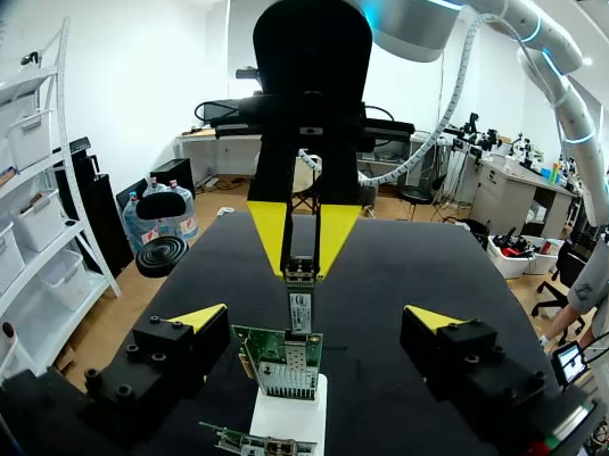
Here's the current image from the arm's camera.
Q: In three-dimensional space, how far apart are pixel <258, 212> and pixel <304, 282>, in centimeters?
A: 4.1 cm.
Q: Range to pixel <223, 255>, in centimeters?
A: 46.8 cm.
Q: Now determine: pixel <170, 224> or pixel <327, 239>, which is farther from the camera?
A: Pixel <170, 224>.
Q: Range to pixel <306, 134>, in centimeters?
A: 14.9 cm.
